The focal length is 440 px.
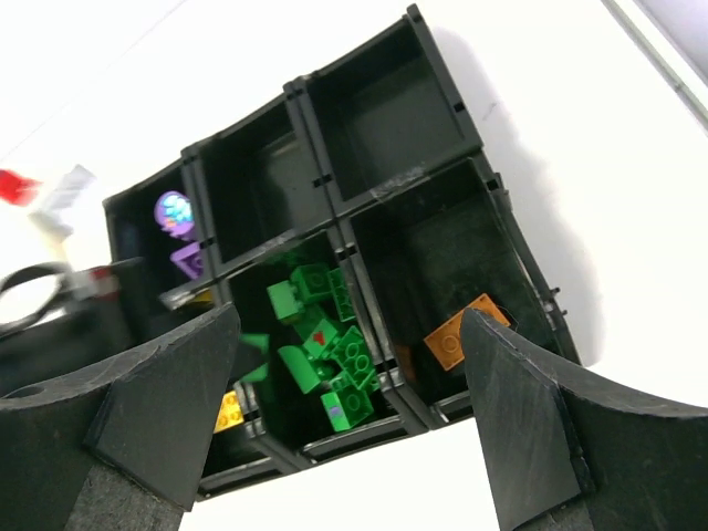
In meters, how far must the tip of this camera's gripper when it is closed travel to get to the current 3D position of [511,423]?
0.07

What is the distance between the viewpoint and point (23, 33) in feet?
1.70

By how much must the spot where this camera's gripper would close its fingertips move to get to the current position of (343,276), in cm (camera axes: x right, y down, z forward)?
(-0.9, -0.9, 17.7)

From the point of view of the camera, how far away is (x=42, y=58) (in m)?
0.55

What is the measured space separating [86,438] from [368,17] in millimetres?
471

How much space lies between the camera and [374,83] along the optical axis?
428mm

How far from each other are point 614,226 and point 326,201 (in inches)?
8.76

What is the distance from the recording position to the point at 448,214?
1.247ft

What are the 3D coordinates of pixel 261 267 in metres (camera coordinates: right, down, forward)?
(-0.085, 0.004, 0.365)

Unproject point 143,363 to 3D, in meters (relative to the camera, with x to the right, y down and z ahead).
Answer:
(-0.047, 0.022, 0.092)

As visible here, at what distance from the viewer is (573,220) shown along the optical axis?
1.129 ft

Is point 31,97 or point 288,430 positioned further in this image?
point 31,97

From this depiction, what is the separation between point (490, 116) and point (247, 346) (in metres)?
0.28

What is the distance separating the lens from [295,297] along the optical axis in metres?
0.39

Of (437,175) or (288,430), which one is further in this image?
(288,430)

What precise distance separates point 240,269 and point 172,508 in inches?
10.70

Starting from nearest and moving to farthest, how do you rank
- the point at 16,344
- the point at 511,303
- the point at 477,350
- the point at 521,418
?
1. the point at 521,418
2. the point at 477,350
3. the point at 16,344
4. the point at 511,303

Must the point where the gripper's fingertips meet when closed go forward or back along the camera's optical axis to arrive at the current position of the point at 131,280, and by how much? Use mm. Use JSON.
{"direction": "forward", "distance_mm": 99}

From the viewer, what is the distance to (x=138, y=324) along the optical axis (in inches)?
9.56

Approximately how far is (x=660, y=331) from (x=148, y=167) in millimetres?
558

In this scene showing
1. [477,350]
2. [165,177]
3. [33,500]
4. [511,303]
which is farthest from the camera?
[165,177]

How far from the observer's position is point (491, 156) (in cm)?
37.7

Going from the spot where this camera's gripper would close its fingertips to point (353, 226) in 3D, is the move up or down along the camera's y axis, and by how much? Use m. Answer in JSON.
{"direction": "up", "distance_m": 0.047}

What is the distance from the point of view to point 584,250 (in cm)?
33.8

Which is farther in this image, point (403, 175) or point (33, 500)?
point (403, 175)

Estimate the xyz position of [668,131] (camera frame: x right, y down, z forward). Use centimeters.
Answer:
(23.3, -10.0, 32.7)

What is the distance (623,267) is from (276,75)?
393mm
